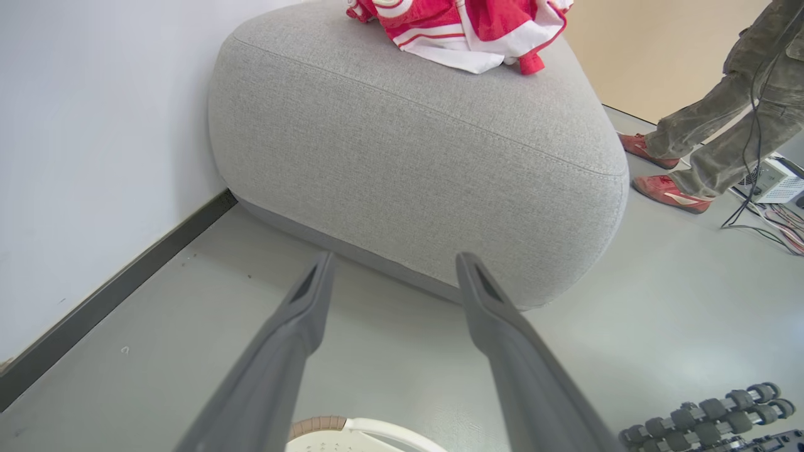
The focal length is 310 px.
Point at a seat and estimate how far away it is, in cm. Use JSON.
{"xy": [407, 144], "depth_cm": 33.0}
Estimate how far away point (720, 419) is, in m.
0.312
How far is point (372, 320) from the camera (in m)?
0.478
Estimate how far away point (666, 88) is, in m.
1.495
